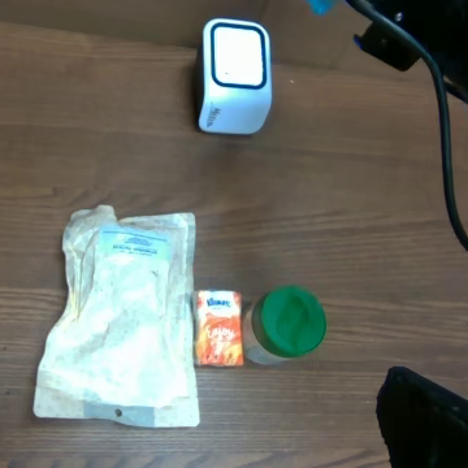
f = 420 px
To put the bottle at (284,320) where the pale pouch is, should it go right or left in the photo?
left
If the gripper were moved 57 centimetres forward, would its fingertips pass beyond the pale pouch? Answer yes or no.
yes
